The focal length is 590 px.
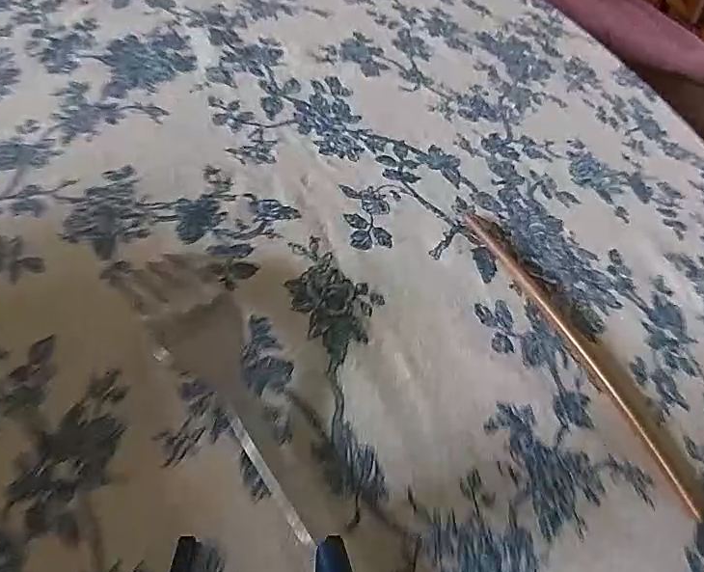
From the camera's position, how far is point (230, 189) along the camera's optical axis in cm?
22.2

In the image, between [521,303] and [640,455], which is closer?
[640,455]

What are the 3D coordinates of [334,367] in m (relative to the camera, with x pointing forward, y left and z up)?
(0.179, 0.005, -0.025)

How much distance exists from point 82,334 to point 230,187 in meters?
0.083

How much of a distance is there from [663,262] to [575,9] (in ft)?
2.265

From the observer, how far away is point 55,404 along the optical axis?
151 millimetres

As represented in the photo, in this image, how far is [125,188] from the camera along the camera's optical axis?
0.212m

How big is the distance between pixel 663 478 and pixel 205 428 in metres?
0.155

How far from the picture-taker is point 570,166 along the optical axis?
11.36 inches

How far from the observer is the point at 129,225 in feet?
0.661

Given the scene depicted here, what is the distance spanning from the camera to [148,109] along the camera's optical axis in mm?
250

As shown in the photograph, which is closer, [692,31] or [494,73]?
[494,73]

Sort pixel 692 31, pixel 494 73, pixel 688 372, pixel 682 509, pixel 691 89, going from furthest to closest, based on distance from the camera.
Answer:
pixel 692 31
pixel 691 89
pixel 494 73
pixel 688 372
pixel 682 509

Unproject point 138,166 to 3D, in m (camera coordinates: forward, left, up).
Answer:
(0.223, 0.082, 0.050)

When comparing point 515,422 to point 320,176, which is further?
point 320,176

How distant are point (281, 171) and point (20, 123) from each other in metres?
0.122

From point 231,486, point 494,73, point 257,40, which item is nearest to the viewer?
point 231,486

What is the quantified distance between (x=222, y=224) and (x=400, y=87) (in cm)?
14.3

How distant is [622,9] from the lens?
0.877 meters

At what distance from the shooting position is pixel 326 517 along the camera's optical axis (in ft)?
0.483

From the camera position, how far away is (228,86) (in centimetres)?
27.3

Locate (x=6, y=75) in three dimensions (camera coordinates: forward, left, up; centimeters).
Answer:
(25.9, 17.2, 12.0)

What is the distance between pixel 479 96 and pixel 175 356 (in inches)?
9.01
